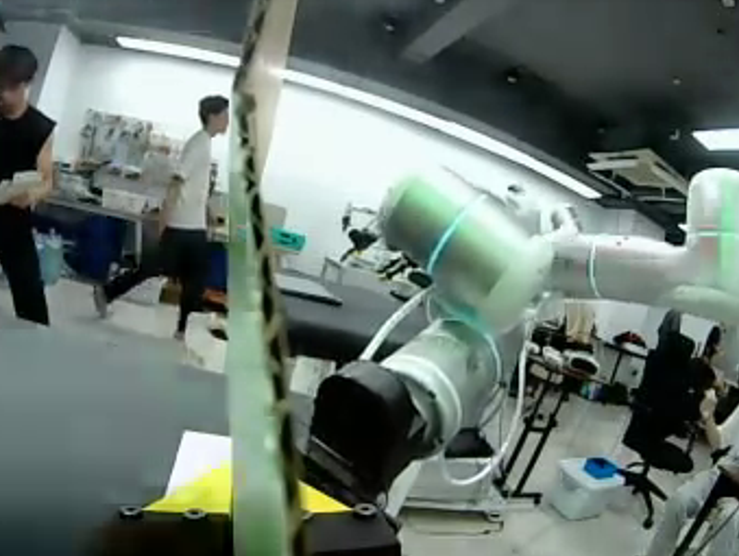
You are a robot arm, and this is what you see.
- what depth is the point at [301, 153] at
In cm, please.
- ~475.9 cm.
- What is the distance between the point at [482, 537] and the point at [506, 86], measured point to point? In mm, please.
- ~4779 mm.
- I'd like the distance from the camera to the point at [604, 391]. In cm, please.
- ~551.5 cm.
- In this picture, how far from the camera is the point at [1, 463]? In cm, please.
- ~27.5 cm.
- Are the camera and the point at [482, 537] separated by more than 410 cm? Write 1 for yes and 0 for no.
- 0
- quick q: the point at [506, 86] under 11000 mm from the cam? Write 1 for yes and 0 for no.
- 1
